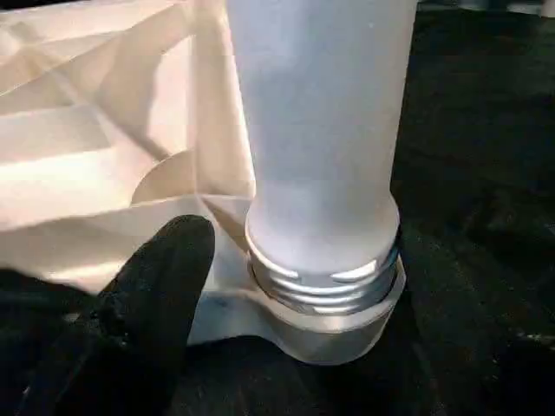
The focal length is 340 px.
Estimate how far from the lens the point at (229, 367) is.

Estimated at 14 centimetres.

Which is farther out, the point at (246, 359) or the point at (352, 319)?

The point at (246, 359), I'd say.

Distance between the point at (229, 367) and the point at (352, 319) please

Somewhere around 6 centimetres.

